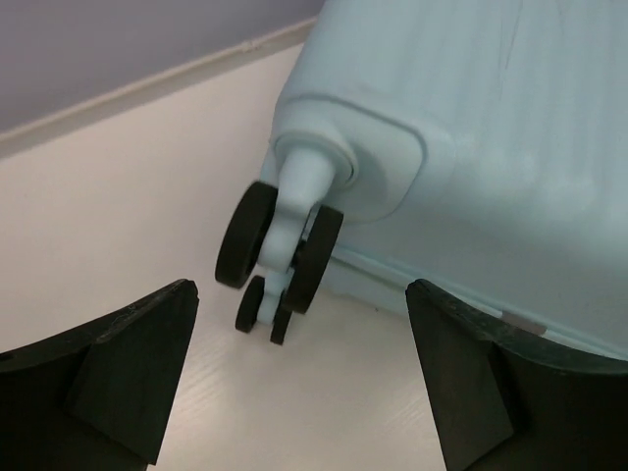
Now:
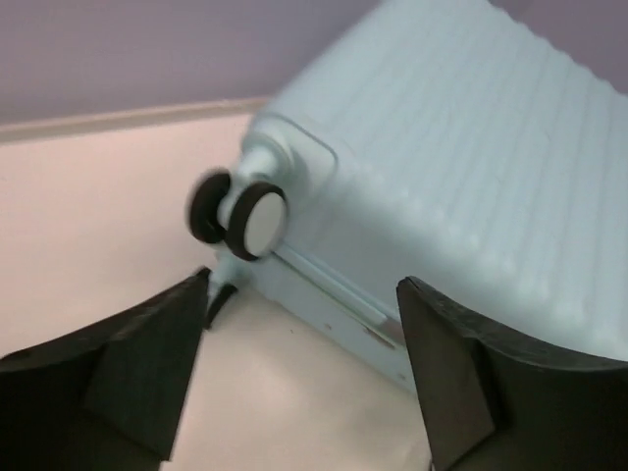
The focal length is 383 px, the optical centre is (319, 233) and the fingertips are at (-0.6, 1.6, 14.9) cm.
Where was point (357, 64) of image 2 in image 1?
out of view
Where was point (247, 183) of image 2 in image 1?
[307, 220]
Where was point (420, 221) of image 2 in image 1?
[562, 206]
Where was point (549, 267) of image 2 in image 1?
out of view
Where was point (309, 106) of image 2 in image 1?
[359, 67]
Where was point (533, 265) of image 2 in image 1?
out of view
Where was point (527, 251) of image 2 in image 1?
out of view
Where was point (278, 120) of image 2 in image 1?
[320, 102]
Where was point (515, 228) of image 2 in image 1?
out of view
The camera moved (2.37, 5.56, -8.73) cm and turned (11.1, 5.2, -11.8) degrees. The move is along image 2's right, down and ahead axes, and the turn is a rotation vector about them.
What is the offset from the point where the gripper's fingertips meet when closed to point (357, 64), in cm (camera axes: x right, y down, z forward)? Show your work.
Same point in image 1: out of view, so can't triangulate
Depth by eye ≈ 34.0 cm
Right of the camera = (x − centre x) × depth ÷ focal length = (357 − 319) × 34.0 ÷ 383 = 3.4 cm
Down from the camera = (y − centre y) × depth ÷ focal length = (64 − 233) × 34.0 ÷ 383 = -15.0 cm
Offset = (right, down, depth) − fingertips = (3.4, -15.0, 34.0) − (-0.6, 1.6, 14.9) = (4.0, -16.6, 19.1) cm
Is that point where the fingertips would close? no
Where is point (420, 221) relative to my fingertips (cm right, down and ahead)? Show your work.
Same point in image 1: (562, 206)
Lens distortion: small
Without the rotation = (562, 206) rotated by (-11.1, -5.2, 11.8) degrees = (512, 325)
Disparity in y = 325 − 221 = 104 px
Pixels from centre = 325 − 233 = 92 px
Depth = (focal length × move down − pixels from centre × move ahead) ÷ disparity = (383 × 5.56 − 92 × (-8.73)) ÷ 104 = (2129.48 − (-803.16)) ÷ 104 = 2932.64 ÷ 104 = 28.2 cm
Right of the camera = (x − centre x) × depth ÷ focal length = (420 − 319) × 28.2 ÷ 383 = 7.4 cm
Down from the camera = (y − centre y) × depth ÷ focal length = (221 − 233) × 28.2 ÷ 383 = -0.9 cm
Offset = (right, down, depth) − fingertips = (7.4, -0.9, 28.2) − (-0.6, 1.6, 14.9) = (8.0, -2.5, 13.3) cm
Is that point where the fingertips would close? no
